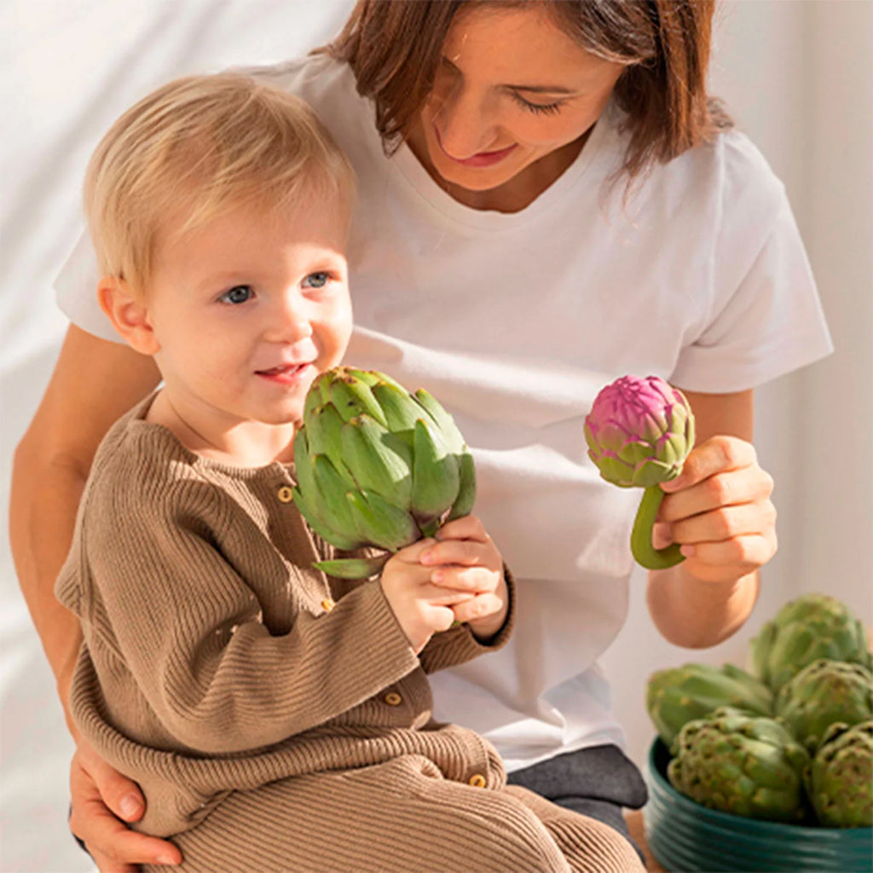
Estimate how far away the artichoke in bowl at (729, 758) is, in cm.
182.4
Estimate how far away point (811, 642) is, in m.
1.990
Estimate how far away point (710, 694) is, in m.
1.949
